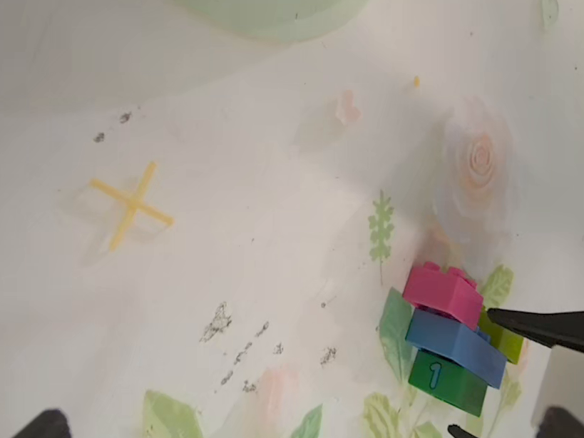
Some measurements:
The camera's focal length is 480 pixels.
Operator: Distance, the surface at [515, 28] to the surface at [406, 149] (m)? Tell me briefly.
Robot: Somewhere around 0.159 m.
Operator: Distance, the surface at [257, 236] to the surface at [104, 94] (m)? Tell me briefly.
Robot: Somewhere around 0.083 m.
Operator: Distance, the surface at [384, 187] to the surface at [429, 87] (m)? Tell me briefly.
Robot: Somewhere around 0.069 m.
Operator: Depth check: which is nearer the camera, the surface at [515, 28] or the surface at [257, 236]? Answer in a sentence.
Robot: The surface at [257, 236] sits closer.
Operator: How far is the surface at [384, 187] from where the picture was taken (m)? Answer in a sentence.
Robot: I'd say 0.262 m.
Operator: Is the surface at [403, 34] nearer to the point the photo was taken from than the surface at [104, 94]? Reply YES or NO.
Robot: NO
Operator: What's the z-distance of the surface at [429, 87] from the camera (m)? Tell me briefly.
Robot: Maybe 0.281 m.
